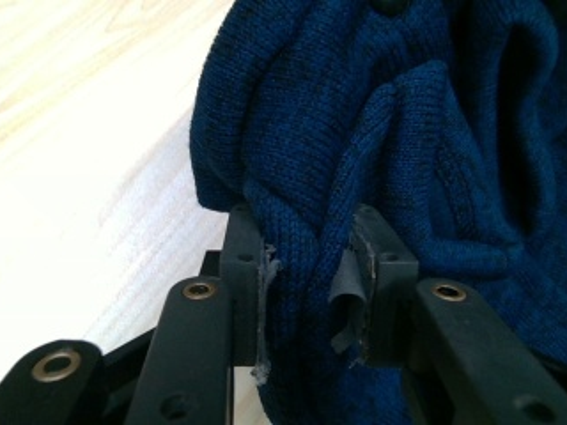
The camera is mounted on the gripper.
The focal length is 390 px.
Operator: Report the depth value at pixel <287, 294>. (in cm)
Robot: 8.4
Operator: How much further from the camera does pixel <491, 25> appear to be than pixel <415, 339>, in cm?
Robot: 3.0
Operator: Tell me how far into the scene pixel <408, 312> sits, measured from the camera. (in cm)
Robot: 7.4
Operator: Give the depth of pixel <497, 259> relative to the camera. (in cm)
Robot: 10.9
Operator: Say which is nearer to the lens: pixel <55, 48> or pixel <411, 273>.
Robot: pixel <411, 273>
